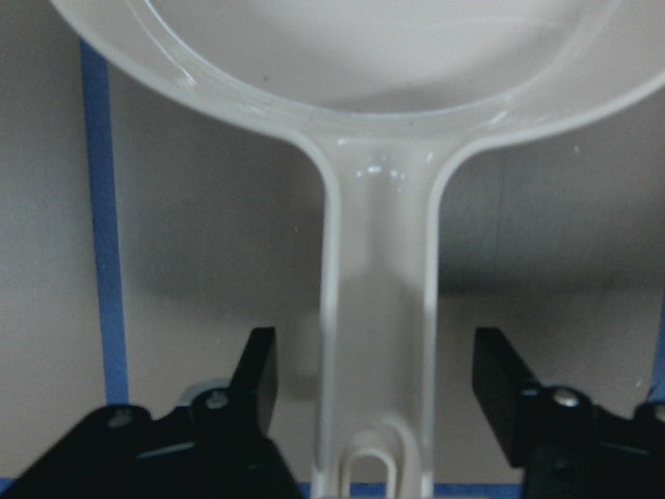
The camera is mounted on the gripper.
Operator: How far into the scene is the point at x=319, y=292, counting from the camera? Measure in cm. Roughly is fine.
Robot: ~20 cm
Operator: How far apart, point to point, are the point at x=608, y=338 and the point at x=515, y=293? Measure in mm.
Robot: ~44 mm
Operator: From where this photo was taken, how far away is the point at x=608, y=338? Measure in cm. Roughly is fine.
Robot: ~20 cm
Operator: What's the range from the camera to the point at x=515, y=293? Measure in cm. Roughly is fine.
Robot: ~20 cm
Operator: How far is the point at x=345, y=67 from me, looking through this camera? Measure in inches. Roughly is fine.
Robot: ~7 in
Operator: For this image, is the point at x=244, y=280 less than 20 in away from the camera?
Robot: yes
